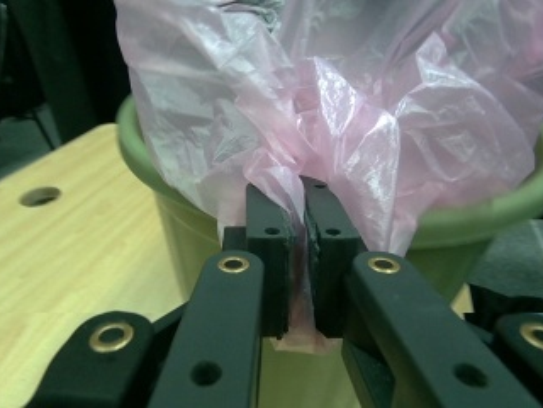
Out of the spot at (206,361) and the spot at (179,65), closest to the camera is the spot at (206,361).
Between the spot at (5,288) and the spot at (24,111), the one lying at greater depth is the spot at (24,111).
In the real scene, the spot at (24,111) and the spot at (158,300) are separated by 249.9 cm, point to point.
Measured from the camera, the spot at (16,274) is 35.3 cm away.
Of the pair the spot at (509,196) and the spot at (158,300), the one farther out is the spot at (158,300).
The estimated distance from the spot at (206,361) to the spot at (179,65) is 10.1 cm.
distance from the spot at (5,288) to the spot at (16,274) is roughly 1.9 cm
